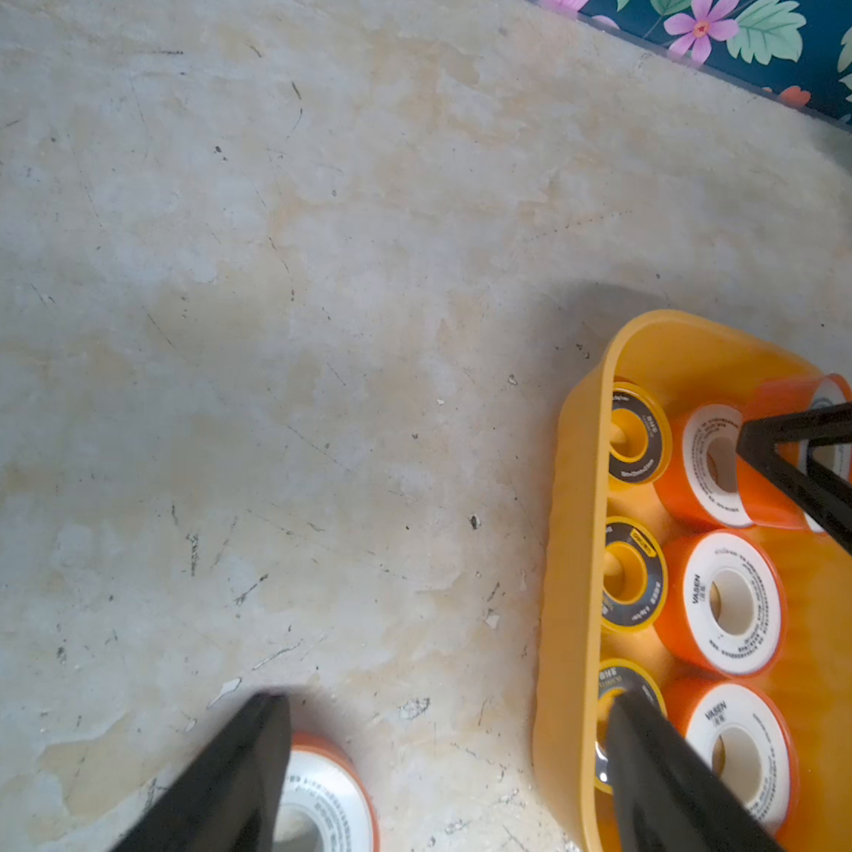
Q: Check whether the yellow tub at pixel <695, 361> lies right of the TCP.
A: Yes.
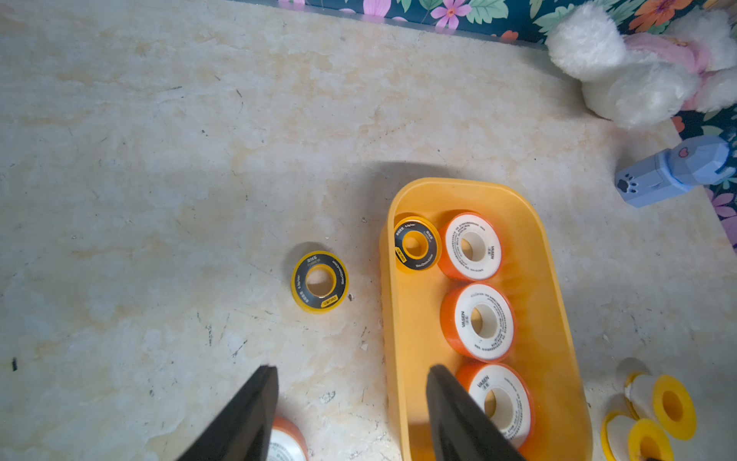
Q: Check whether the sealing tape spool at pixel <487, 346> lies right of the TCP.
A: Yes.
